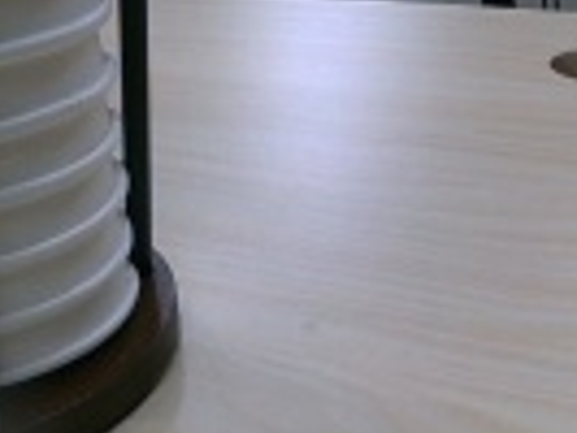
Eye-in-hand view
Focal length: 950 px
**Question:** Can you estimate how far the spot at pixel x=75, y=58 is from the spot at pixel x=440, y=365? Measure in cm. Leave out the unit.
**Answer:** 10.8

**Question:** From this vantage point, how far off is the spot at pixel x=440, y=365? Measure in cm. Leave out the unit.
**Answer:** 22.3

**Question:** Estimate the distance between the camera and the spot at pixel x=401, y=45. Measure in cm. Leave out the unit.
**Answer:** 45.8

**Question:** Say the depth of the spot at pixel x=297, y=101. Measure in cm. Leave out the unit.
**Answer:** 39.1

